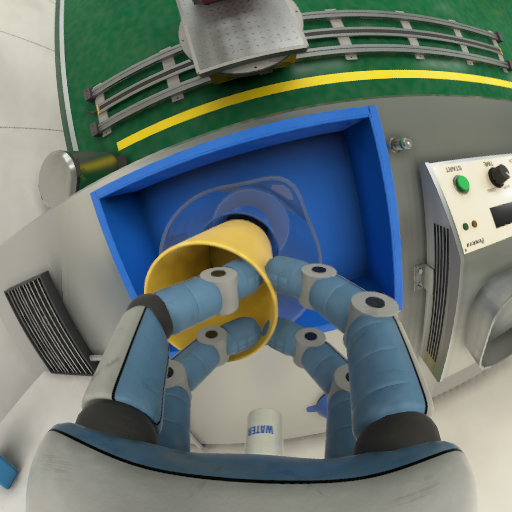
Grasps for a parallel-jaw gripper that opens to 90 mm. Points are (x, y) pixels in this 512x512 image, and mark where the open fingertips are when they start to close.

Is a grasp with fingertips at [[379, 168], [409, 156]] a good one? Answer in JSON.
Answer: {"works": false, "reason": "slips"}

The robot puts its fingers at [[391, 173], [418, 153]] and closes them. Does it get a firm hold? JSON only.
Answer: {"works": false, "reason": "misses"}

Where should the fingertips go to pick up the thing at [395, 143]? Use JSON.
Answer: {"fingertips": [[379, 136], [414, 152]]}

